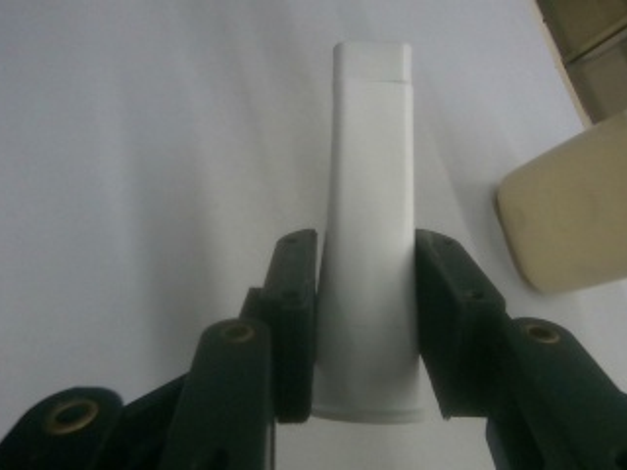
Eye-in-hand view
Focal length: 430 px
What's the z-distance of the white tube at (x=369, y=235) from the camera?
Roughly 3.2 inches.
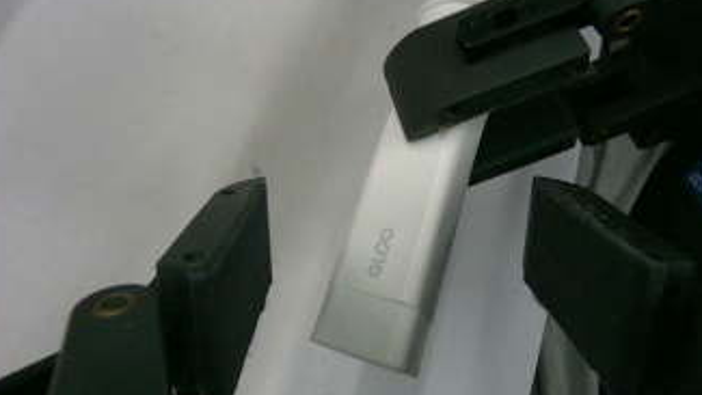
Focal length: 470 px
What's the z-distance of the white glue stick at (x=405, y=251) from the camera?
Roughly 3.6 inches.
